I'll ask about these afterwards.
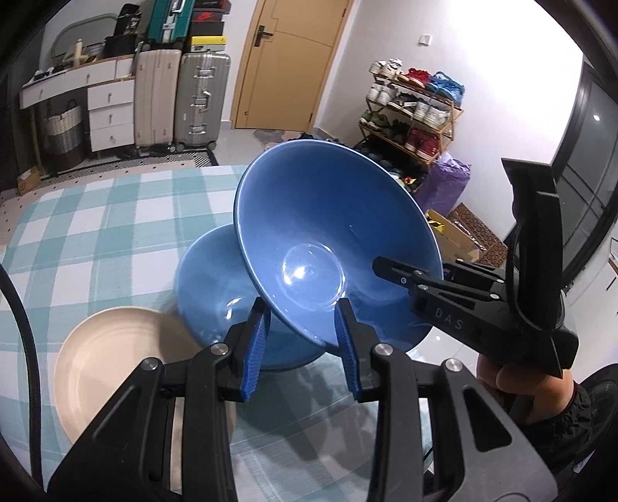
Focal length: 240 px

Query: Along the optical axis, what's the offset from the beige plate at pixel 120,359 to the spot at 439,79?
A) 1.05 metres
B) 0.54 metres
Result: A) 1.05 metres
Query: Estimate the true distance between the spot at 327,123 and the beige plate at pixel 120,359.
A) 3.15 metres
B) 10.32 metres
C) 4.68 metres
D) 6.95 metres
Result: A) 3.15 metres
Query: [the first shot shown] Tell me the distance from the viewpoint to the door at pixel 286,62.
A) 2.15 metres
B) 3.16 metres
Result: A) 2.15 metres
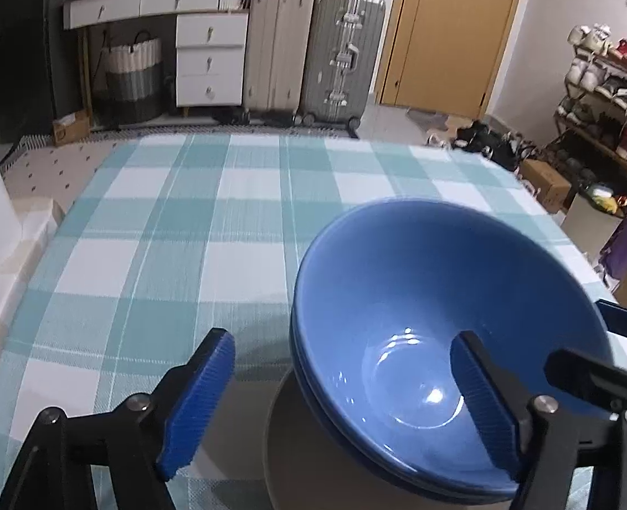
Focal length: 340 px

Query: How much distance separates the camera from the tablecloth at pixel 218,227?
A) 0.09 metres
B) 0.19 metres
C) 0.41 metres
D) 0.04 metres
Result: C) 0.41 metres
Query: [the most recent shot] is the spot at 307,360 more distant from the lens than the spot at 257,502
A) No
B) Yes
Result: A) No
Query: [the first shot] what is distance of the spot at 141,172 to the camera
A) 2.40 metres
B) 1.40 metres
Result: B) 1.40 metres
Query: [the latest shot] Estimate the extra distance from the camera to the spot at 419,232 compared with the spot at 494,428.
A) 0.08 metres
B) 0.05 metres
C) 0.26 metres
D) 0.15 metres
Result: D) 0.15 metres
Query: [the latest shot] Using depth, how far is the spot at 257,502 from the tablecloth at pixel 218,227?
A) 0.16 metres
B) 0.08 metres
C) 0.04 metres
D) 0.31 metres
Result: D) 0.31 metres
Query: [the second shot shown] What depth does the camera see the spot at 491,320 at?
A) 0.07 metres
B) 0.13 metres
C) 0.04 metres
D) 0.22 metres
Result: D) 0.22 metres
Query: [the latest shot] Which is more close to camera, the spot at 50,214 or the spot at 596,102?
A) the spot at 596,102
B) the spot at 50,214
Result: B) the spot at 50,214
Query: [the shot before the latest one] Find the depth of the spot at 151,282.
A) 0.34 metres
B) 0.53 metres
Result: A) 0.34 metres
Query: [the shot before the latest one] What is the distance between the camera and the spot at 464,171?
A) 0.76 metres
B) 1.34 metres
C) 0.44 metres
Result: B) 1.34 metres
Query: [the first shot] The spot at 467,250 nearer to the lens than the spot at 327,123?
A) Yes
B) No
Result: A) Yes
